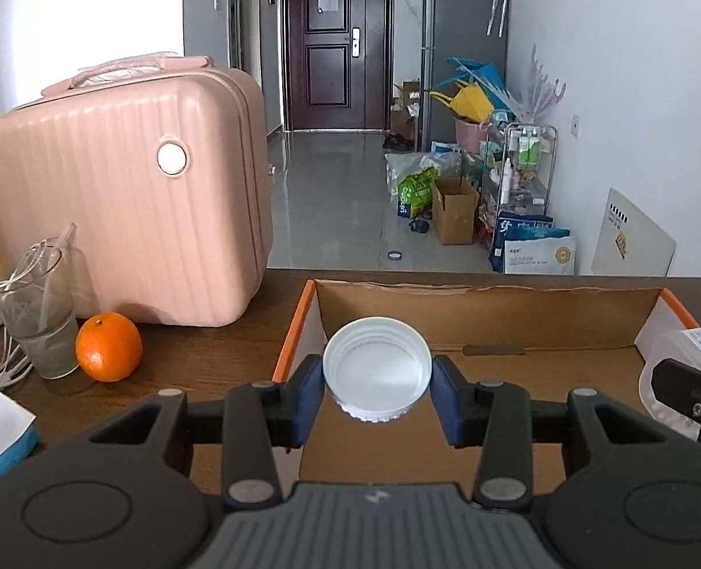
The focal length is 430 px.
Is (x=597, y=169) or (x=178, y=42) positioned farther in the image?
(x=178, y=42)

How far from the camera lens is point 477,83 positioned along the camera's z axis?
2238 mm

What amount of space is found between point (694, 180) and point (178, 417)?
1188mm

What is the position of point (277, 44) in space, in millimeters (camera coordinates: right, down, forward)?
(-793, -2460, 3916)

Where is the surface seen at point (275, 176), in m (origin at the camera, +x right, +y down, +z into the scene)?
(-0.600, -0.851, 3.309)

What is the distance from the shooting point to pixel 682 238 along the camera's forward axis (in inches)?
34.37

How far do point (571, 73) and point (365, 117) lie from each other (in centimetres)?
314.2

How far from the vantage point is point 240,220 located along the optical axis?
354mm

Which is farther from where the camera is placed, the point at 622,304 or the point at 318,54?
the point at 318,54

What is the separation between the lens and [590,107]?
4.498 ft

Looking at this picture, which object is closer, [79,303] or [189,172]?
[189,172]

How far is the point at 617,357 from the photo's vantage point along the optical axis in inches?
13.87

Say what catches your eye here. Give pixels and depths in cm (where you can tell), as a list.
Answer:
- white lid [376, 375]: 14.8 cm
- brown desk [197, 336]: 40.2 cm
- open cardboard box [488, 305]: 35.3 cm
- pink case [128, 198]: 32.4 cm
- glass [38, 313]

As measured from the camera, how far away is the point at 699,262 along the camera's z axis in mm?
805

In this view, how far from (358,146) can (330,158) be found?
0.457 metres

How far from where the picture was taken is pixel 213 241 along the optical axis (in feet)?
1.133

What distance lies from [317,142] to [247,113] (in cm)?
400.7

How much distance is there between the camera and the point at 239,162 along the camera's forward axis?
1.108 feet
